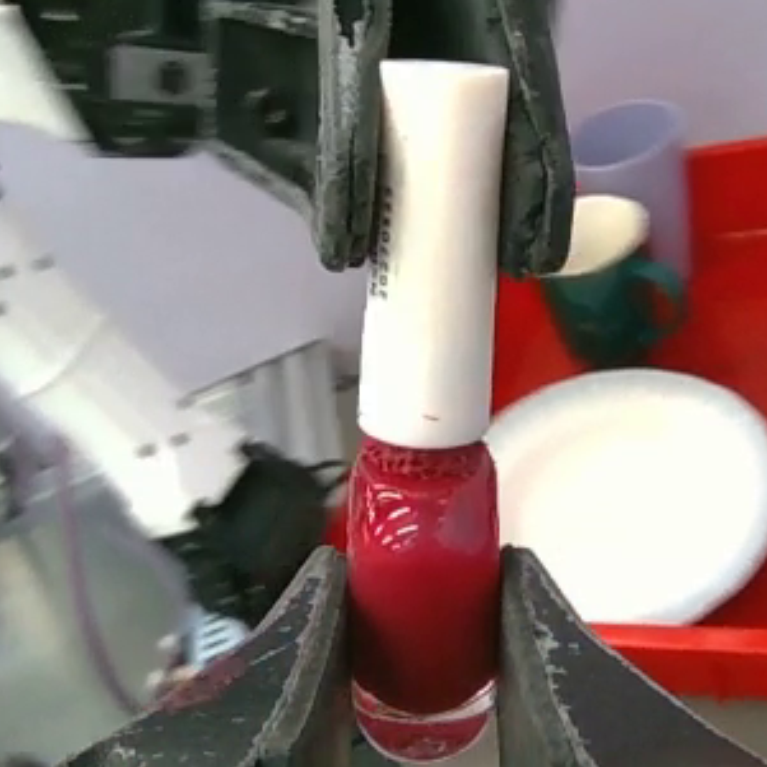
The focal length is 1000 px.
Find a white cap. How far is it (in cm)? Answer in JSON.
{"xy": [437, 197], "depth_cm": 11.0}
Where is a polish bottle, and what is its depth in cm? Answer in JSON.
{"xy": [421, 541], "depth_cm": 11.8}
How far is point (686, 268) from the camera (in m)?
0.76
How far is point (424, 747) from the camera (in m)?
0.13
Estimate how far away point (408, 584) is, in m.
0.12
